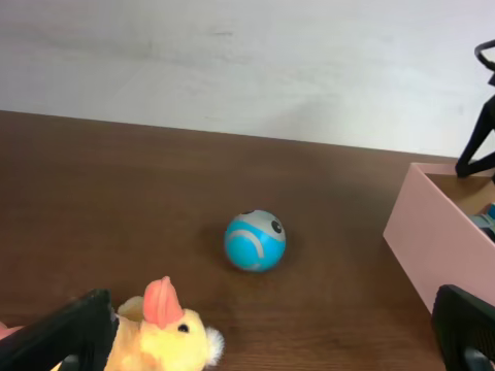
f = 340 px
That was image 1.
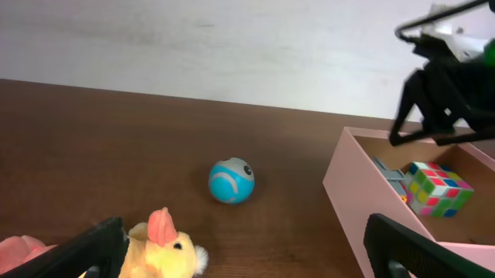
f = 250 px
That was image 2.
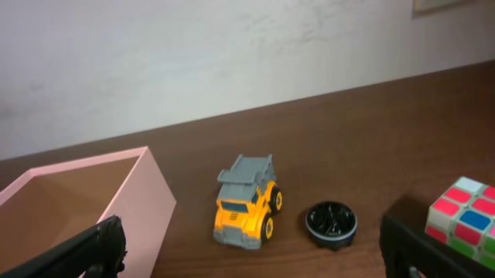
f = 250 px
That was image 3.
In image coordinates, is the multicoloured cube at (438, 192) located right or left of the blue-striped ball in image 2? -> right
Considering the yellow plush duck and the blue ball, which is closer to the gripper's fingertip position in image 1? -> the yellow plush duck
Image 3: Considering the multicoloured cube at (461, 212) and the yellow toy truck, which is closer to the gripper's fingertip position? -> the yellow toy truck
